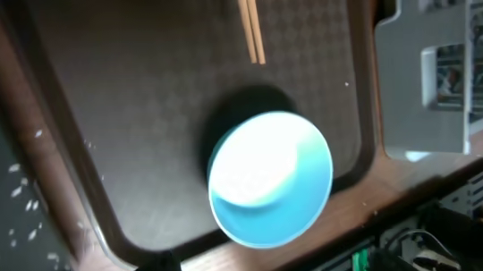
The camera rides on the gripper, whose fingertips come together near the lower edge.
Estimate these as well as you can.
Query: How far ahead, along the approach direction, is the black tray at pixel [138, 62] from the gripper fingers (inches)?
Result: 6.5 in
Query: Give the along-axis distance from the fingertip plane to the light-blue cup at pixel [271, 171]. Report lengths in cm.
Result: 19.5 cm
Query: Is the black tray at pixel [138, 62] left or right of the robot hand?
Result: left
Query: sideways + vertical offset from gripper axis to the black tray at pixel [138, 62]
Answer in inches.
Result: 4.1 in left, 1.7 in up
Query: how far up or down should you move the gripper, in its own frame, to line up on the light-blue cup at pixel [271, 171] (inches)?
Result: 2.7 in down
